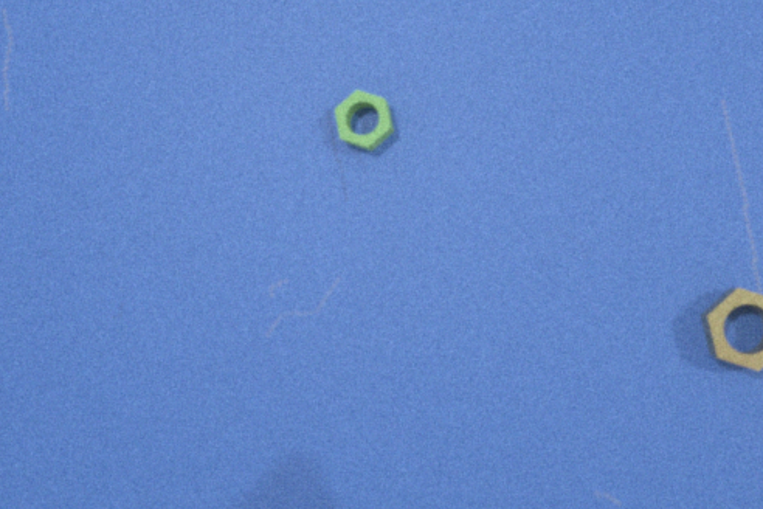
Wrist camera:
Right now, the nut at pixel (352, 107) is 10 cm from the gripper tips.
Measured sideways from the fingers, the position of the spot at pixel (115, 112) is 6 cm to the left.
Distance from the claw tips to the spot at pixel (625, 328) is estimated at 10 cm.
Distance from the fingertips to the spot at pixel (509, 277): 9 cm.
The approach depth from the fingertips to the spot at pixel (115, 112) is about 11 cm.
